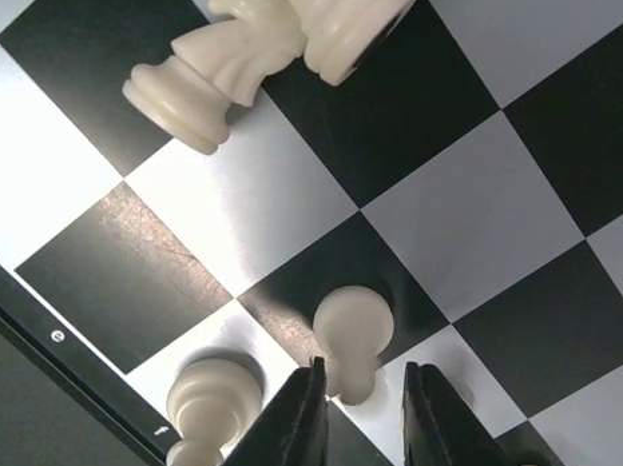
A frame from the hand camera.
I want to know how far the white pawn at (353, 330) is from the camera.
9.8 centimeters
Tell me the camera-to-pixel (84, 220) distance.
10.4 centimeters
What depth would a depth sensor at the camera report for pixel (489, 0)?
8.3 centimeters
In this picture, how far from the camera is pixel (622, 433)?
11.5 centimeters
